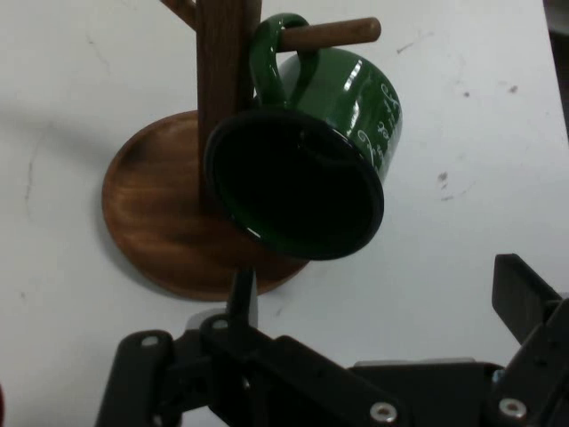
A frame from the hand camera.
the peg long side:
4.4 centimetres.
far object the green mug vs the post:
The green mug.
